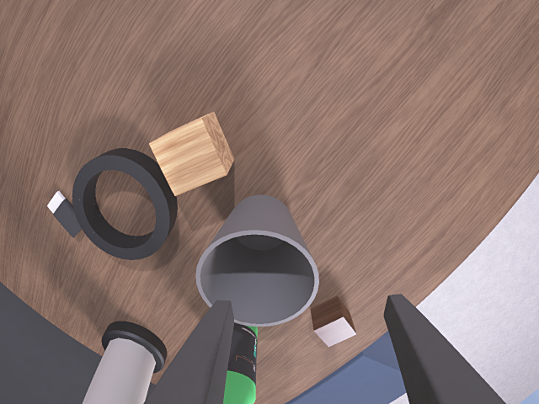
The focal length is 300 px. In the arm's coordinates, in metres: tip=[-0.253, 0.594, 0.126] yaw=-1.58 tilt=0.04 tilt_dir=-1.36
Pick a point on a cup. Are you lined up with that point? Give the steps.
Cup: at (258, 264)
Going straight down, the gripper lands at: (300, 245)
Offset right in the picture ≈ -0.033 m
Offset up in the picture ≈ -0.048 m
Picture right, in the arm's axes = (cos(yaw), sin(yaw)) = (cos(-1.58), sin(-1.58)) = (-0.009, -1.000)
Picture up, in the arm's axes = (-sin(yaw), cos(yaw)) = (1.000, -0.009)
Move = offset right × picture right + offset up × picture up = -0.033 × (-0.009, -1.000) + (-0.048) × (1.000, -0.009) = (-0.048, 0.033) m
Goal = tip + move = (-0.253, 0.594) + (-0.048, 0.033) = (-0.301, 0.627) m
Length of the move = √((-0.048)² + 0.033²) = 0.058 m
Lined up (within 0.02 m)? 0.058 ≥ 0.02, so no
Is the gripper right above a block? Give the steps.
Block: at (193, 154)
Going straight down, the gripper lands at: (300, 245)
Offset right in the picture ≈ -0.073 m
Offset up in the picture ≈ 0.058 m
Picture right, in the arm's axes = (cos(yaw), sin(yaw)) = (cos(-1.58), sin(-1.58)) = (-0.009, -1.000)
Picture up, in the arm's axes = (-sin(yaw), cos(yaw)) = (1.000, -0.009)
Move = offset right × picture right + offset up × picture up = -0.073 × (-0.009, -1.000) + 0.058 × (1.000, -0.009) = (0.059, 0.072) m
Goal = tip + move = (-0.253, 0.594) + (0.059, 0.072) = (-0.194, 0.666) m
Length of the move = √(0.059² + 0.072²) = 0.093 m
Lined up (within 0.02 m)? 0.093 ≥ 0.02, so no
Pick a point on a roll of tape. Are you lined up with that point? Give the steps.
Roll of tape: at (100, 225)
Going straight down, the gripper lands at: (300, 245)
Offset right in the picture ≈ -0.189 m
Offset up in the picture ≈ -0.013 m, ignoring height (the point only appears above the landing spot because of the viewpoint)
Picture right, in the arm's axes = (cos(yaw), sin(yaw)) = (cos(-1.58), sin(-1.58)) = (-0.009, -1.000)
Picture up, in the arm's axes = (-sin(yaw), cos(yaw)) = (1.000, -0.009)
Move = offset right × picture right + offset up × picture up = -0.189 × (-0.009, -1.000) + (-0.013) × (1.000, -0.009) = (-0.011, 0.189) m
Goal = tip + move = (-0.253, 0.594) + (-0.011, 0.189) = (-0.264, 0.783) m
Length of the move = √((-0.011)² + 0.189²) = 0.189 m
Lined up (within 0.02 m)? 0.189 ≥ 0.02, so no
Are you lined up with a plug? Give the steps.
Plug: at (65, 214)
Going straight down, the gripper lands at: (300, 245)
Offset right in the picture ≈ -0.234 m
Offset up in the picture ≈ 0.000 m
Picture right, in the arm's axes = (cos(yaw), sin(yaw)) = (cos(-1.58), sin(-1.58)) = (-0.009, -1.000)
Picture up, in the arm's axes = (-sin(yaw), cos(yaw)) = (1.000, -0.009)
Move = offset right × picture right + offset up × picture up = -0.234 × (-0.009, -1.000) + 0.000 × (1.000, -0.009) = (0.002, 0.234) m
Goal = tip + move = (-0.253, 0.594) + (0.002, 0.234) = (-0.251, 0.828) m
Length of the move = √(0.002² + 0.234²) = 0.234 m
Lined up (within 0.02 m)? 0.234 ≥ 0.02, so no
